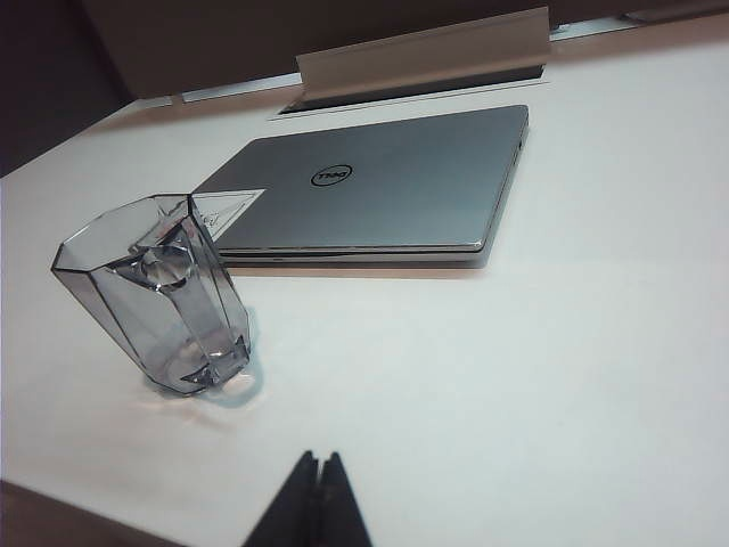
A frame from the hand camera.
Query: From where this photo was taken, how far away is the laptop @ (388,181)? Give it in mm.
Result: About 431 millimeters.
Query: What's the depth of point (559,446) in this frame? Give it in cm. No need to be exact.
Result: It's about 23 centimeters away.
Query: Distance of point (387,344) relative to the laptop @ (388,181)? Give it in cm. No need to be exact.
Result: approx 17 centimeters
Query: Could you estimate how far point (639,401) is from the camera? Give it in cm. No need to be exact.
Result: About 23 centimeters.
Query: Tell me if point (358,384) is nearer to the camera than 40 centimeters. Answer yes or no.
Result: Yes.
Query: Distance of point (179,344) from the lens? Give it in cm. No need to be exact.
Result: Its depth is about 29 centimeters.
